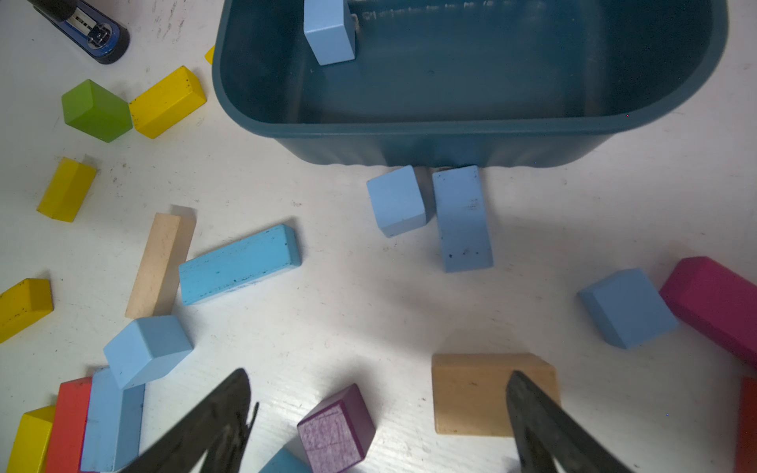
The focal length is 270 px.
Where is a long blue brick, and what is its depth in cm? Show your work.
Location: (266, 253)
Opposite edges: (180, 286), (296, 242)
Apparent size = sqrt((296 - 180)^2 + (286 - 242)^2) = 124 px
True size: about 8.9 cm
Depth = focal length * true size / apparent size = 270 * 8.9 / 124 = 19.4 cm
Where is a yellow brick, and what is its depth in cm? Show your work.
Location: (174, 97)
Opposite edges: (134, 126), (198, 80)
Apparent size = sqrt((198 - 134)^2 + (126 - 80)^2) = 79 px
True size: about 6.5 cm
Depth = focal length * true size / apparent size = 270 * 6.5 / 79 = 22.2 cm
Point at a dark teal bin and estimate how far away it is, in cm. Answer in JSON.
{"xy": [490, 82], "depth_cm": 18.9}
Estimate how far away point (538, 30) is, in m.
0.189
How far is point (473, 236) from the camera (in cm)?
16.0
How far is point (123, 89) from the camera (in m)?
0.258
